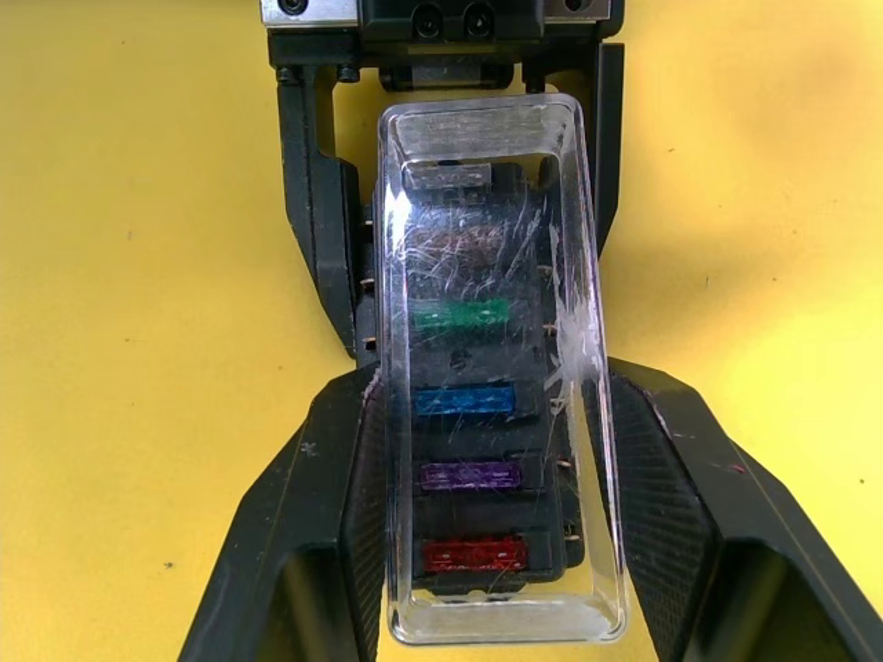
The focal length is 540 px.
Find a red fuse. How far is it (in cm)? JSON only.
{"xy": [507, 552], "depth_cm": 9.1}
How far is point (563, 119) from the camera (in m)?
0.100
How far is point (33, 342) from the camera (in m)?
0.140
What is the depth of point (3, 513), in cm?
13.2
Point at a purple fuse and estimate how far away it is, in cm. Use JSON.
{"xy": [458, 475], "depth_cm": 9.4}
